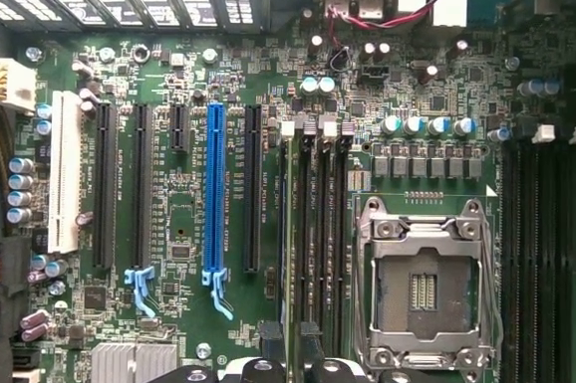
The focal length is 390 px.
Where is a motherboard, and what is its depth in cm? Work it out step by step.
Location: (305, 176)
Endpoints: (17, 227), (507, 206)
Size in the image = √((507 − 17)² + (227 − 206)²) = 490 px
Real size ≈ 27.7 cm
Distance from the camera = focal length × real size / size in the image = 390 × 27.7 / 490 = 22.0 cm
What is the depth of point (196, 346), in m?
0.22
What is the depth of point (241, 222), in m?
0.22
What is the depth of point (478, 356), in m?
0.21
